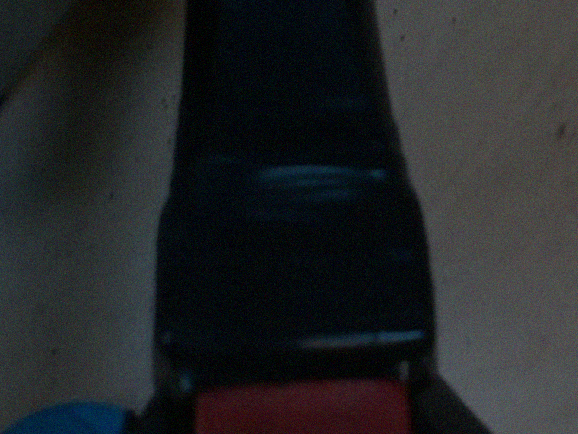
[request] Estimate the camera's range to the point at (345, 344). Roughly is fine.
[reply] 8 cm
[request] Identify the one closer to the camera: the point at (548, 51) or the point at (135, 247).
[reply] the point at (135, 247)
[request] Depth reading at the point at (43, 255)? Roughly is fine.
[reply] 23 cm
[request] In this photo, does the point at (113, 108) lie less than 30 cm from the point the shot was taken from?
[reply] yep
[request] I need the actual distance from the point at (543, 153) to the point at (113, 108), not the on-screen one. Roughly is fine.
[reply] 12 cm
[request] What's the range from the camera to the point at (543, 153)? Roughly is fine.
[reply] 26 cm
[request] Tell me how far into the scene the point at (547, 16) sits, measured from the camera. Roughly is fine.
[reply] 28 cm
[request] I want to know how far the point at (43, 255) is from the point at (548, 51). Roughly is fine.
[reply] 15 cm
